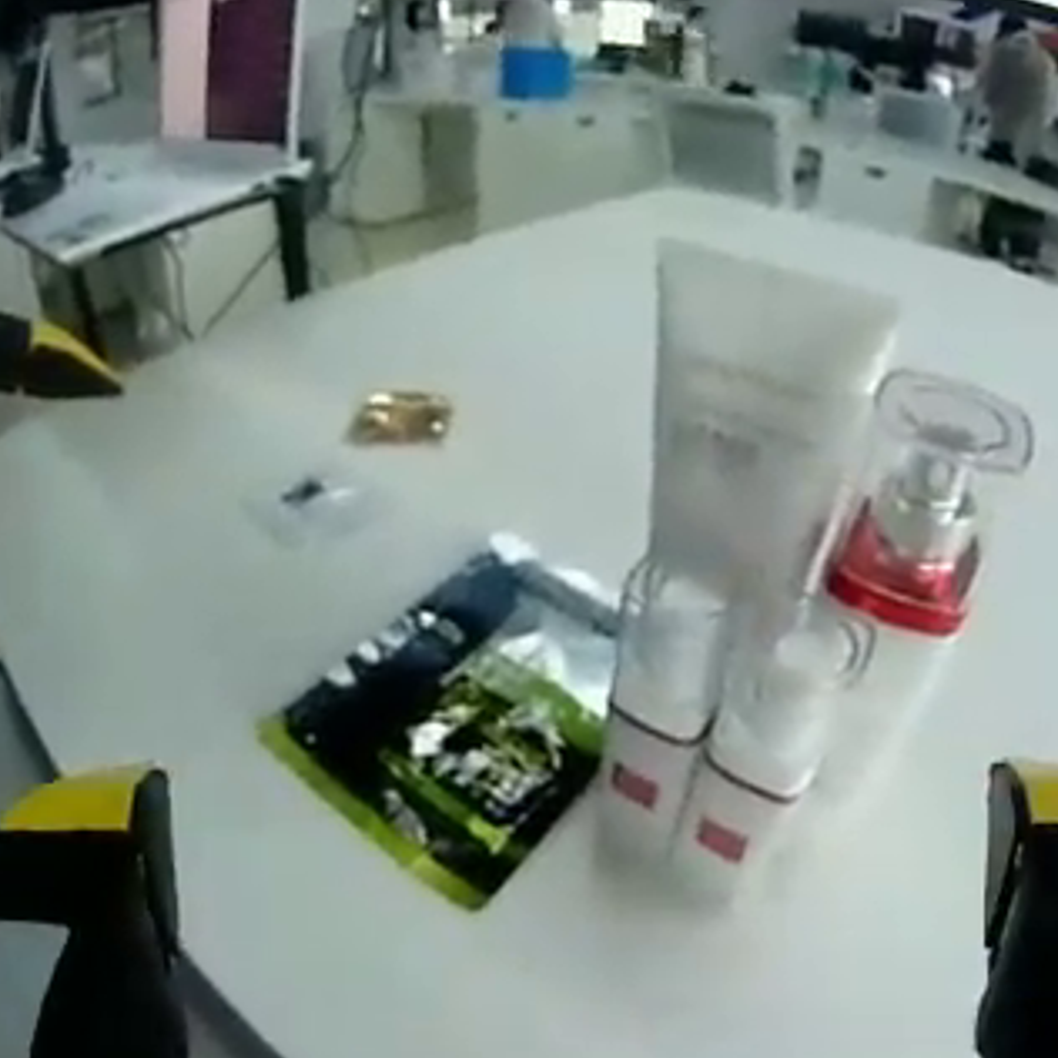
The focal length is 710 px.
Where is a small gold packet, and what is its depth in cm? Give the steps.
Location: (403, 420)
Opposite edges: (348, 419), (449, 415)
Size in pixels = sqrt((449 - 348)^2 + (419 - 415)^2) = 101 px
Actual size: about 7.0 cm
Distance from the camera = focal length * actual size / size in pixels = 710 * 7.0 / 101 = 49.2 cm
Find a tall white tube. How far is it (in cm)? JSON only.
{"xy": [758, 446], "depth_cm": 16.6}
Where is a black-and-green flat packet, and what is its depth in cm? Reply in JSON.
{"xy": [473, 714], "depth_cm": 26.7}
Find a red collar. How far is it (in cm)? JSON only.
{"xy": [919, 537], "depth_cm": 14.9}
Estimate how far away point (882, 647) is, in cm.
15.5
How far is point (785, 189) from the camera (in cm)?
187.0
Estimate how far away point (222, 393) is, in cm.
49.6
